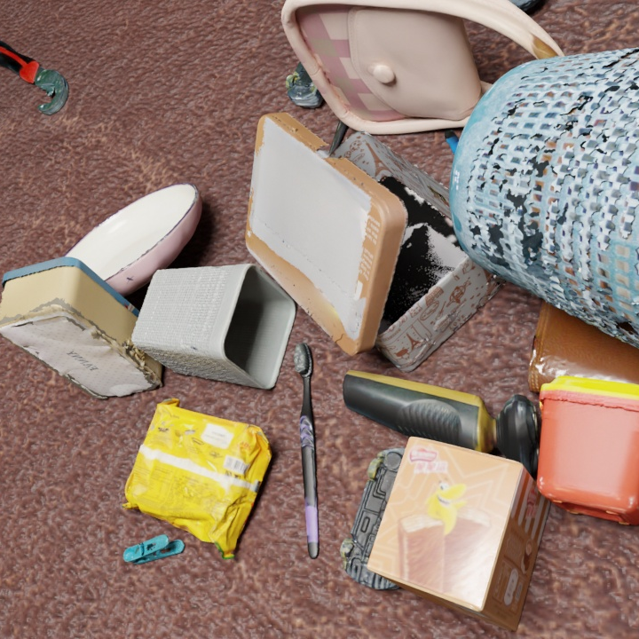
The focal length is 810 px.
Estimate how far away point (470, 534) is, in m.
0.507
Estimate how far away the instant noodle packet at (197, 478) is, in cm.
70.4
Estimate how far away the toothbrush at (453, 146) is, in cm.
69.1
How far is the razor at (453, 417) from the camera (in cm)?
62.0
